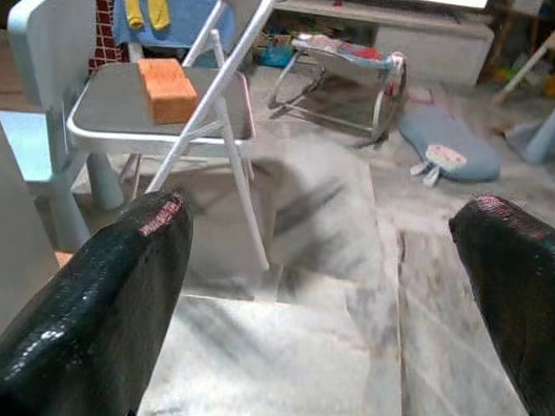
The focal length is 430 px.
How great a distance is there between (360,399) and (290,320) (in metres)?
0.228

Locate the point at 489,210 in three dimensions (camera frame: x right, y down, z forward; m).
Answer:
(0.046, 0.001, 0.089)

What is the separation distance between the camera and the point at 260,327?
982 mm

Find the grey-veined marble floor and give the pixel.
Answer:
(302, 352)

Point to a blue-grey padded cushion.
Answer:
(449, 148)

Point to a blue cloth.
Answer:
(175, 15)

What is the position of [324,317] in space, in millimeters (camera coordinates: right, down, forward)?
(113, 263, 1017)

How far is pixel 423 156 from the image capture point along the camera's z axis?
1569 mm

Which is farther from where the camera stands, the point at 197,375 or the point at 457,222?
the point at 197,375

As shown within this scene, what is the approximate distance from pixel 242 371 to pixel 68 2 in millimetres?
818

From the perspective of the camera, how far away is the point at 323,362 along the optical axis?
933mm

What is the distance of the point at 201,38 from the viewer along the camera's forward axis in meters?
1.082

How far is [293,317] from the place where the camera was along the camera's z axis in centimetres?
100.9

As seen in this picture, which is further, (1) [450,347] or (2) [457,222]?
(1) [450,347]

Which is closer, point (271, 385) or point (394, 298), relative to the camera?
point (271, 385)

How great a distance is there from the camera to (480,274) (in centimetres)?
9.0

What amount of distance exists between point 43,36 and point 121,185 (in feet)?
1.958

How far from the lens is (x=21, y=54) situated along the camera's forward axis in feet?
2.213

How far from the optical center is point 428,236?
1276mm

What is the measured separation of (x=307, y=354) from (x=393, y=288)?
0.315 m
